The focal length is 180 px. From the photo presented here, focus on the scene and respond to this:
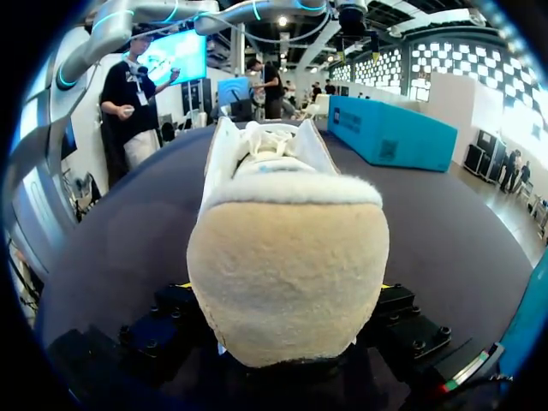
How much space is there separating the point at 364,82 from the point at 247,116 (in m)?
5.59

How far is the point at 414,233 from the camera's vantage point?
0.607 ft

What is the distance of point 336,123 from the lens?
53.4cm

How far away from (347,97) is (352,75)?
730.0cm

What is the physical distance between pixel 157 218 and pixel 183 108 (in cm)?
528.9

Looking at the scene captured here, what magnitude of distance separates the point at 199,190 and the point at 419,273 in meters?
0.32

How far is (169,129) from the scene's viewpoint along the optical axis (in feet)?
8.82

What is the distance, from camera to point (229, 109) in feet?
7.81

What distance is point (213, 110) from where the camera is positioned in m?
3.75

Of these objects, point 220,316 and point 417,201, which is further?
point 417,201

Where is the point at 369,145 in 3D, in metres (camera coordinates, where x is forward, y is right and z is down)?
(0.353, 0.186, -0.144)

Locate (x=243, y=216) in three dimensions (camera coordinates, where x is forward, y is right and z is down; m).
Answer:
(0.049, -0.012, 0.002)

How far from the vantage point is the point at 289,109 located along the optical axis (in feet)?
8.98

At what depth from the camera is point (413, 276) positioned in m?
0.14

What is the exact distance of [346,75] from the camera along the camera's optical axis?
5.18 m

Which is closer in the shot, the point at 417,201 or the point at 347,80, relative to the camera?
the point at 417,201

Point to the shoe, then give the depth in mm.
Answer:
(282, 240), 48 mm

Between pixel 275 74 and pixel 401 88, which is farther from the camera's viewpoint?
pixel 401 88
